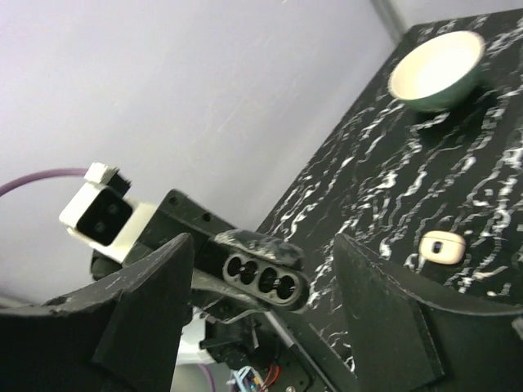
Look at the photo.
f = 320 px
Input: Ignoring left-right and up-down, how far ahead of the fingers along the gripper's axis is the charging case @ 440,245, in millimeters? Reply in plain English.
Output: In the pointing direction, the distance still to close between the jaws and the charging case @ 440,245 is 153 millimeters.
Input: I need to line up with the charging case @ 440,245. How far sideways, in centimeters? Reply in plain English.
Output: With respect to the gripper tips, the lateral displacement of the charging case @ 440,245 is 24.7 centimeters to the right.
